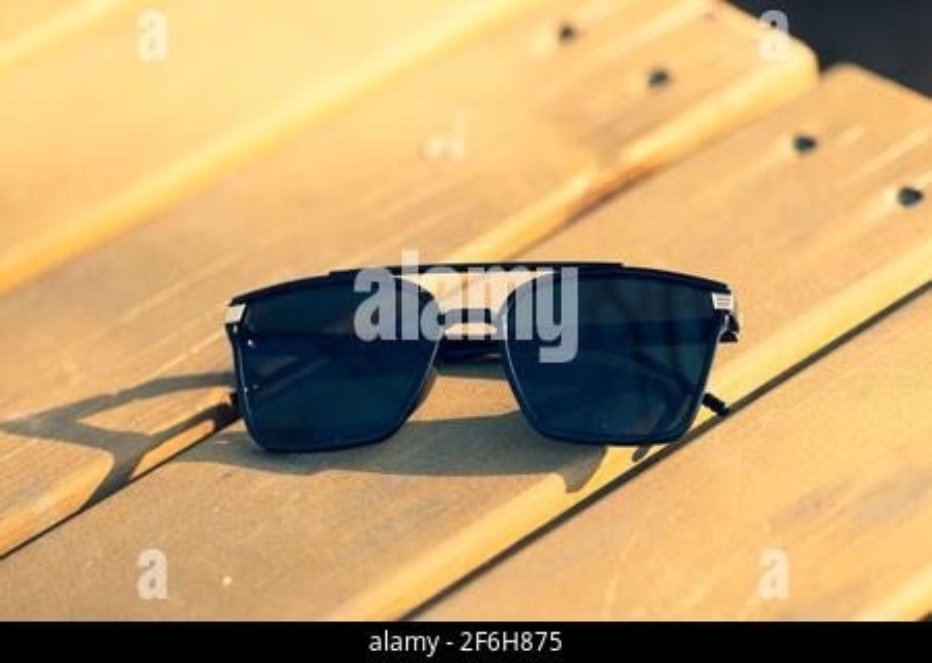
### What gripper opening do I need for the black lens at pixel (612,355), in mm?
Around 57 millimeters across.

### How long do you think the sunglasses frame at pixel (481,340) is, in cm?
14.5 centimeters end to end.

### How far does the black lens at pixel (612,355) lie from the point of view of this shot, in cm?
Roughly 62.2 centimeters.

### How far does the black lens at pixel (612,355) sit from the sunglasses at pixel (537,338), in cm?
roughly 2.2 centimeters

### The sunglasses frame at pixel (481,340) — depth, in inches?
Approximately 25.0 inches.

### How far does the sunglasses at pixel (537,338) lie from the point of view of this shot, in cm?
62.9 centimeters or so.

